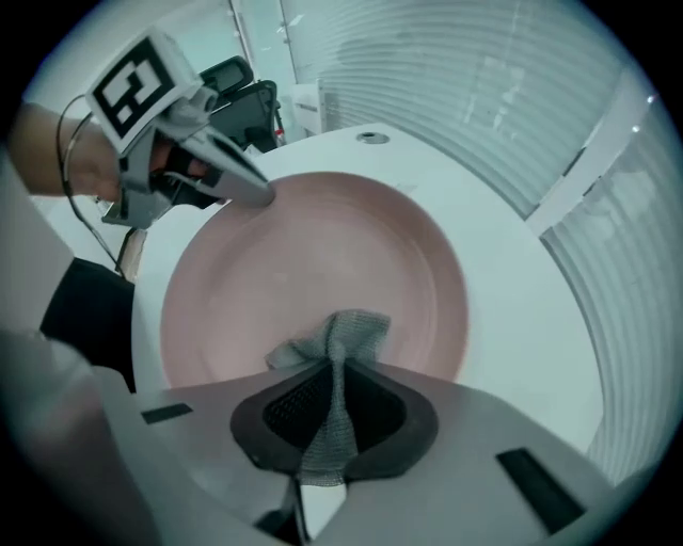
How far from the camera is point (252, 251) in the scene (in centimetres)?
15.7

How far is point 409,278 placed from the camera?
12.6 cm

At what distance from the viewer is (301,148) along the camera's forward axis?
25.6cm

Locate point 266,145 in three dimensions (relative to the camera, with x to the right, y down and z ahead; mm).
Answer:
(-394, -678, 664)

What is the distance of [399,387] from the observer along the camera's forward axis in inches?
2.58

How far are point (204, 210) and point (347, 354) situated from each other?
29.4cm

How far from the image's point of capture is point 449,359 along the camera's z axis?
3.34 inches

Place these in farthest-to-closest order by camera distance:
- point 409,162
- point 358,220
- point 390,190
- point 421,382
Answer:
1. point 409,162
2. point 358,220
3. point 390,190
4. point 421,382

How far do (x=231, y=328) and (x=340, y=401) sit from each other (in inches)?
4.41

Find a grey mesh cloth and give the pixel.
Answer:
[348,331]

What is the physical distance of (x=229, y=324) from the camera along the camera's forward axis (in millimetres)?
128

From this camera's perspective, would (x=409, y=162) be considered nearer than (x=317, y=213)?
No

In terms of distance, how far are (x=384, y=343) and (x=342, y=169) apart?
0.233m

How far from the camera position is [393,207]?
13.7 centimetres

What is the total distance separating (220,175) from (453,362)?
21.7cm

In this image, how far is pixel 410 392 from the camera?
60mm

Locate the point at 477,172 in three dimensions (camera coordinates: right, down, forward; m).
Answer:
(0.245, -0.186, 0.210)

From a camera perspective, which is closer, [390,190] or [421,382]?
[421,382]
